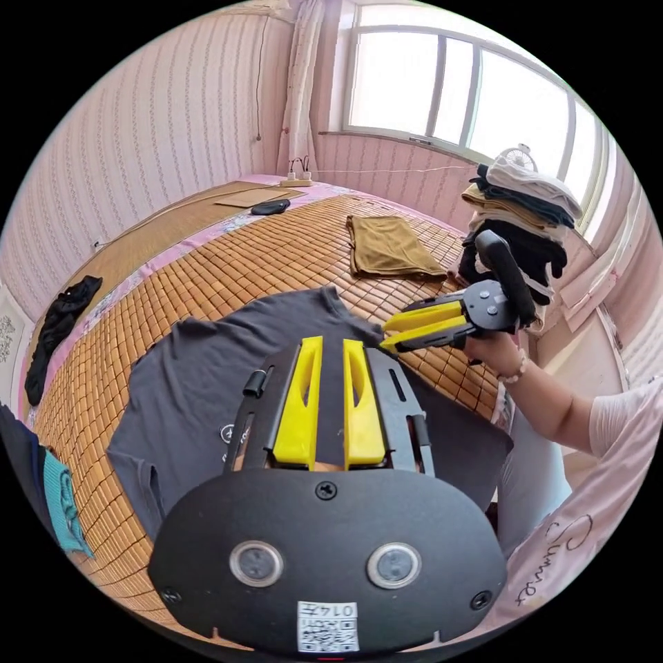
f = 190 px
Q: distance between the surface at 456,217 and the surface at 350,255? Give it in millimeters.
1150 mm.
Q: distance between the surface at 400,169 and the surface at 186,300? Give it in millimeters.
1535 mm.
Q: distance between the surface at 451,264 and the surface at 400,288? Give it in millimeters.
217 mm.
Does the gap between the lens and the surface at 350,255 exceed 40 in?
No.
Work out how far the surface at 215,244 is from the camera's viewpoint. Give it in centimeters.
48.4 cm.
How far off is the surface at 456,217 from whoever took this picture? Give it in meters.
1.017 m.
